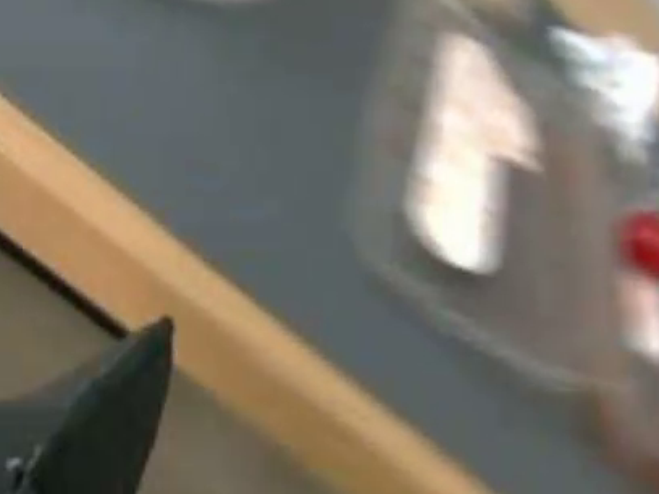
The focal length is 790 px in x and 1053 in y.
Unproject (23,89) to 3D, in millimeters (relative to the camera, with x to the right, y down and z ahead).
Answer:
(-90, -34, 247)

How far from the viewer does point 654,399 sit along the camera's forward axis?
1.149 feet

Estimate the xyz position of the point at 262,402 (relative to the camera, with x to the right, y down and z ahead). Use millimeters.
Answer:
(-21, 38, 255)

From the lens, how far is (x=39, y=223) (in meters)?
0.246

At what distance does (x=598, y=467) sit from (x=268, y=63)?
18.0cm

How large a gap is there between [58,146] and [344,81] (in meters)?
0.140

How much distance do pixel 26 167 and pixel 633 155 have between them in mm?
385

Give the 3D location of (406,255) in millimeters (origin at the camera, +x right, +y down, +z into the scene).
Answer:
(31, 3, 307)

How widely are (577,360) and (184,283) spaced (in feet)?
0.586

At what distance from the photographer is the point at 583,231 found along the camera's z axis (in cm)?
40.5

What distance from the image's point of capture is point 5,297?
1.254 m

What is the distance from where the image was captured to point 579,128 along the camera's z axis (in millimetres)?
472

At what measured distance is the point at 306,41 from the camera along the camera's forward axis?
35.1cm

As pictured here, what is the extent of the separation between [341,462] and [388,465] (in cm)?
1.6

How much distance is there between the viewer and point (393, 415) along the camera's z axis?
0.259 meters

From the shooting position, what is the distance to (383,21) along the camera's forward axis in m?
0.402

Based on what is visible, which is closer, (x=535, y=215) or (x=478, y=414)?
(x=478, y=414)

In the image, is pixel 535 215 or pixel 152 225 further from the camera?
pixel 535 215

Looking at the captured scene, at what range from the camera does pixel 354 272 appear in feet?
0.938

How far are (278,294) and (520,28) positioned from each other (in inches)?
10.73
